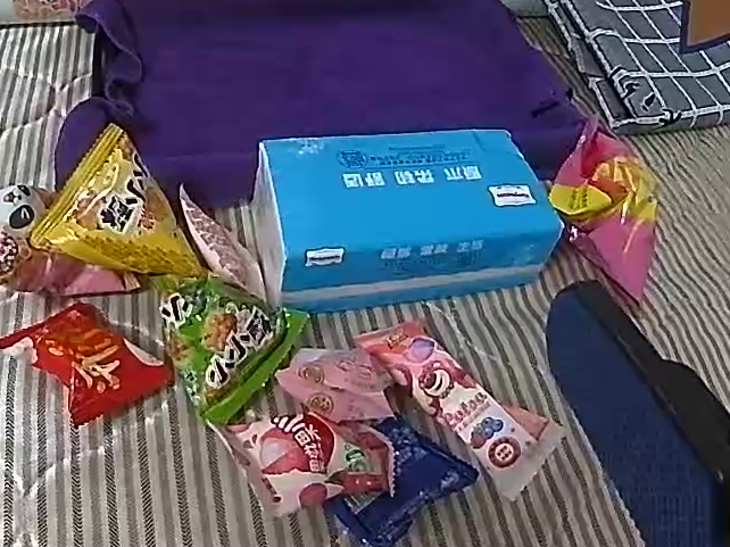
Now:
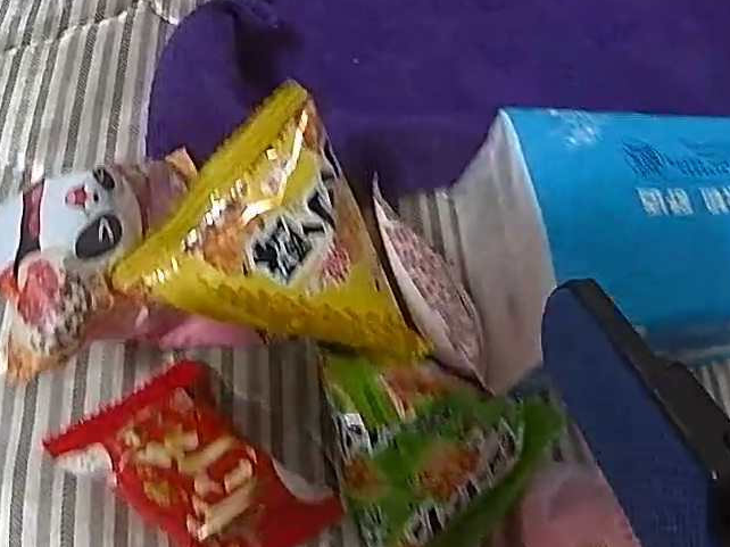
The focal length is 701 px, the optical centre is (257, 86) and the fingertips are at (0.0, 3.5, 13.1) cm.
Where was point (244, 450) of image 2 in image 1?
[107, 332]
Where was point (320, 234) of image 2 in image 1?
[135, 203]
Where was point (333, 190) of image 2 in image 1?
[143, 181]
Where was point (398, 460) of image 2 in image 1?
[194, 329]
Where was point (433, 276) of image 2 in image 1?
[214, 234]
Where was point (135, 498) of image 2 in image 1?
[45, 361]
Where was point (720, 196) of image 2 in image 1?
[410, 174]
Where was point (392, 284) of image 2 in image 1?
[187, 236]
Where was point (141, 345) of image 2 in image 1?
[53, 294]
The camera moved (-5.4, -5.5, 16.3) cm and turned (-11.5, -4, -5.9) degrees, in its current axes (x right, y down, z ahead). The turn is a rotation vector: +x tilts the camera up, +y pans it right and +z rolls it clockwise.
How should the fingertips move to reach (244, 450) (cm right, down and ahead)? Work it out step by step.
Same point in image 1: (107, 332)
Lens distortion: significant, but it mostly cancels in the depth
With the camera's turn undone = (107, 332) rotated by (11.5, 4, 5.9) degrees = (147, 168)
Disparity in y = 168 - 450 = -282 px
Pixels from centre = 168 - 86 = 82 px
Depth = (focal length × move down - pixels from centre × move ahead) / disparity = (701 × (-5.5) - 82 × 16.3) / (-282) = (-3855.5 - 1336.6) / (-282) = -5192.1 / (-282) = 18.4 cm
Right of the camera ≈ -0.4 cm
Down from the camera ≈ 10.5 cm
From the fingertips = (right, down, depth) - fingertips = (-0.4, 10.5, 18.4) - (0.0, 3.5, 13.1) = (-0.4, 7.0, 5.3) cm
Would the fingertips close on that exact spot? no
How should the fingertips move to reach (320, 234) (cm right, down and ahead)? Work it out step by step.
Same point in image 1: (135, 203)
Lens distortion: small
With the camera's turn undone = (135, 203) rotated by (11.5, 4, 5.9) degrees = (182, 51)
Disparity in y = 51 - 234 = -183 px
Pixels from centre = 51 - 86 = -35 px
Depth = (focal length × move down - pixels from centre × move ahead) / disparity = (701 × (-5.5) - (-35) × 16.3) / (-183) = (-3855.5 - (-570.5)) / (-183) = -3285 / (-183) = 18.0 cm
Right of the camera = (x - centre x) × depth / focal length = (320 - 257) × 18.0 / 701 = 1.6 cm
Down from the camera = (y - centre y) × depth / focal length = (234 - 86) × 18.0 / 701 = 3.8 cm
From the fingertips = (right, down, depth) - fingertips = (1.6, 3.8, 18.0) - (0.0, 3.5, 13.1) = (1.6, 0.3, 4.9) cm
Would the fingertips close on that exact spot? no
